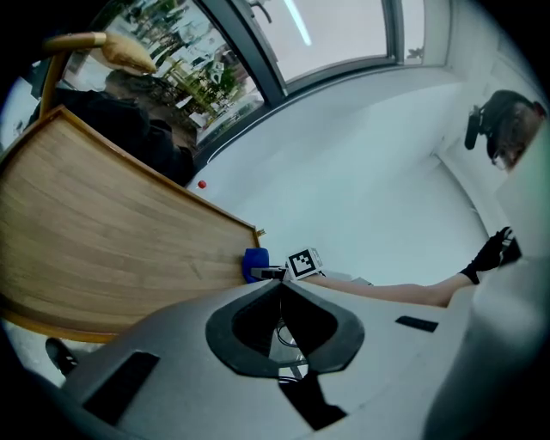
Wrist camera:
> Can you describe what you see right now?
I see a fisheye view of a wooden table beside a window in a white-walled room, with my gripper in front, a few small items near the table's edge and people close by.
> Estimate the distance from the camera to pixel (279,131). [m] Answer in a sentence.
Its depth is about 0.419m.
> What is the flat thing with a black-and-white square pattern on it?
It's a printed visual marker, the kind used for tracking position.
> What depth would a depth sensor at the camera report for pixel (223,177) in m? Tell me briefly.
Around 0.469m.
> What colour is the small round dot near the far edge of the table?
It's red.
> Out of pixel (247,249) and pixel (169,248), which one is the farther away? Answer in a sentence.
Pixel (247,249) is further away.
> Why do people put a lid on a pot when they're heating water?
A lid traps heat and steam, so the water boils faster.
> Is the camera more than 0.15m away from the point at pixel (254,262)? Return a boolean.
true
